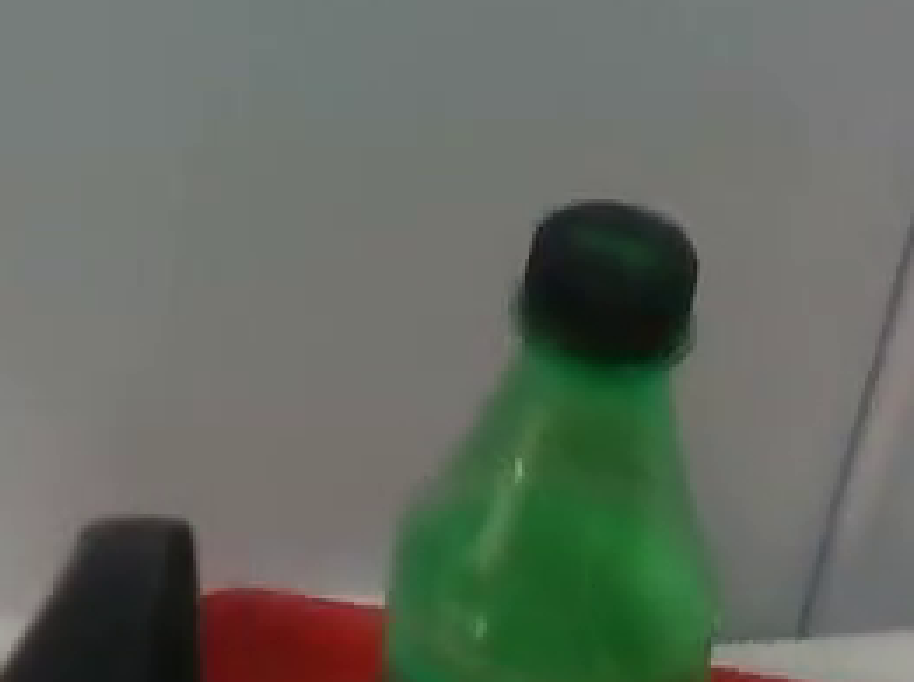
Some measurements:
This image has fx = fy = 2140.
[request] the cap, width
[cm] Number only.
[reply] 2.9
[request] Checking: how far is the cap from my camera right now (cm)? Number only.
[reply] 35.9
